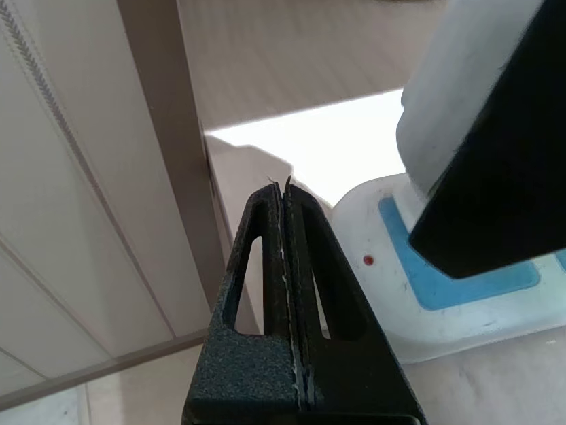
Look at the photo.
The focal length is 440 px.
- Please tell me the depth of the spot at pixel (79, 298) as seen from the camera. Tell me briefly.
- About 59.5 centimeters.
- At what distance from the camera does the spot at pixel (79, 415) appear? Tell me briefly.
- Looks like 78.5 centimeters.
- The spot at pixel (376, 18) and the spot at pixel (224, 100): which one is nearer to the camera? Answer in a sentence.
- The spot at pixel (224, 100) sits closer.
